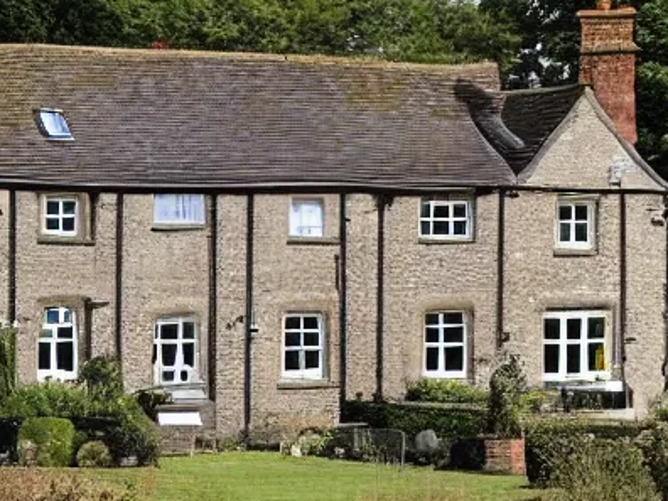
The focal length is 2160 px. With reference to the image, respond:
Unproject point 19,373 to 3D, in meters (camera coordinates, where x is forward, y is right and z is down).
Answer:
(41.54, -6.08, 2.38)

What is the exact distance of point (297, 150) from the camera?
44597mm

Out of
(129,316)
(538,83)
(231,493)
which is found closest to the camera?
(231,493)

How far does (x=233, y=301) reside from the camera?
1707 inches

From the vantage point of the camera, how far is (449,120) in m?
46.9

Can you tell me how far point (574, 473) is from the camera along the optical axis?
94.4 feet

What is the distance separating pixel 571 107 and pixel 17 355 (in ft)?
42.4

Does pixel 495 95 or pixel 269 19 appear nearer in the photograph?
pixel 495 95

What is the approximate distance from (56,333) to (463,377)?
27.8 ft

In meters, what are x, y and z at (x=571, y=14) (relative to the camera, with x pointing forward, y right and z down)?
(66.50, 7.21, -7.19)

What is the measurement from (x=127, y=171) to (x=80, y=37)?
2566cm

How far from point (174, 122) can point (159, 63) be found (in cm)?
212

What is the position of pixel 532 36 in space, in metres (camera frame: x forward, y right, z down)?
(68.00, 6.17, -6.68)

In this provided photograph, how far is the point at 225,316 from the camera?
43.2m

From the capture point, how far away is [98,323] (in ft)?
139

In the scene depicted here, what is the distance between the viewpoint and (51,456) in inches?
1402

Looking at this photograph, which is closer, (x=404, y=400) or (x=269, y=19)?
(x=404, y=400)

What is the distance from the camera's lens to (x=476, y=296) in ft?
147

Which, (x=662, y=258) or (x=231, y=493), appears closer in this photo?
(x=231, y=493)

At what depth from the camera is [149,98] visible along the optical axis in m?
45.2

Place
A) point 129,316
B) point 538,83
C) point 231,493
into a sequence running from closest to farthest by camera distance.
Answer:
point 231,493 < point 129,316 < point 538,83

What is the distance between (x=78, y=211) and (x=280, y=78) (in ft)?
21.0

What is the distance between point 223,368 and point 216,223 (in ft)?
9.56
